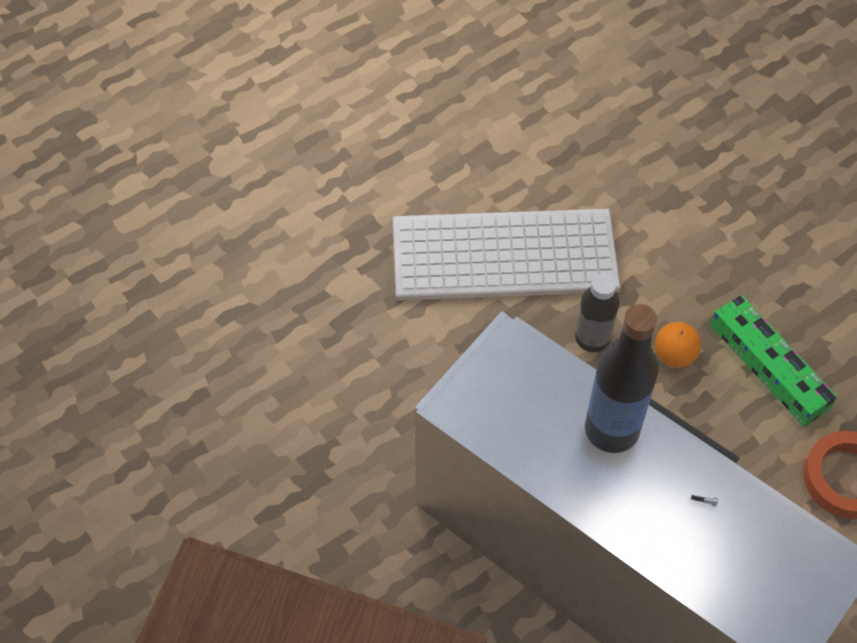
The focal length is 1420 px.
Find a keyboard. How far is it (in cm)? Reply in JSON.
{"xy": [502, 254], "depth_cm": 192.8}
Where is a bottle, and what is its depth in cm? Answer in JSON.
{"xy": [597, 314], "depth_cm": 179.0}
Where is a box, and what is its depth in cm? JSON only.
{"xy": [773, 361], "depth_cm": 182.1}
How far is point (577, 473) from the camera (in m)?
1.502
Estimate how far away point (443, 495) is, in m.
1.668
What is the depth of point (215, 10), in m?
2.173
